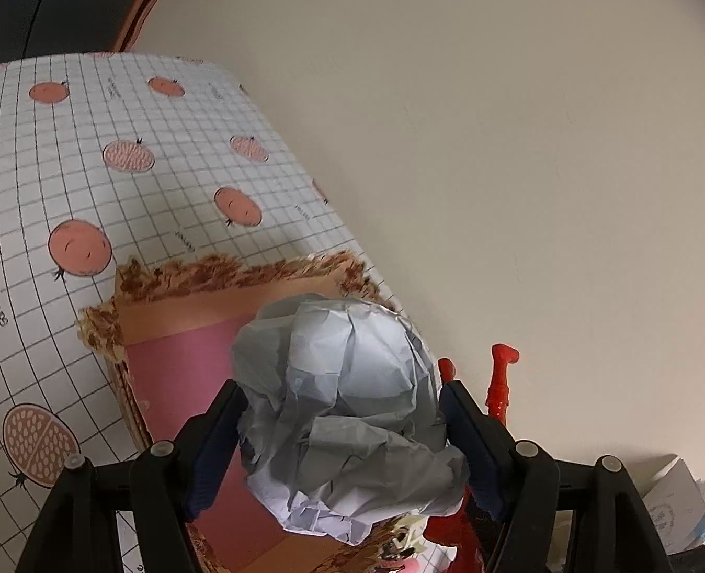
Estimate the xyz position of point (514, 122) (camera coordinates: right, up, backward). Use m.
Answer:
(0.241, 0.244, -0.387)

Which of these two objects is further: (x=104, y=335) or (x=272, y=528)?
(x=272, y=528)

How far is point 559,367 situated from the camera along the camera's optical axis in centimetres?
47.6

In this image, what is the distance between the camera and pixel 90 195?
0.806 feet

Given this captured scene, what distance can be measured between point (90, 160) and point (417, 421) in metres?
0.41

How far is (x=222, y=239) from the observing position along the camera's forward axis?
1.152ft

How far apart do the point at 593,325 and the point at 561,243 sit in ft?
0.51

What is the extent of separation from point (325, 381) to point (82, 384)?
0.23 metres

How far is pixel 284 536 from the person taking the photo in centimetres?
20.8

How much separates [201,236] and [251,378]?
11.28 inches

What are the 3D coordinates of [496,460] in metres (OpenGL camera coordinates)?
(0.038, -0.044, -0.068)

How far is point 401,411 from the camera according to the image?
93 mm

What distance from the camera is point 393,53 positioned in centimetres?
42.1

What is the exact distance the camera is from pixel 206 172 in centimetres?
38.2

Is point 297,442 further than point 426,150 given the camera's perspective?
No

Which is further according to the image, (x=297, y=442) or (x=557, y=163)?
(x=557, y=163)

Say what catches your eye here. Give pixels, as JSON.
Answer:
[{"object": "grid cloth", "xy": [55, 177]}, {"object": "open box", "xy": [186, 360]}]

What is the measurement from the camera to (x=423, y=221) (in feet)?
1.66
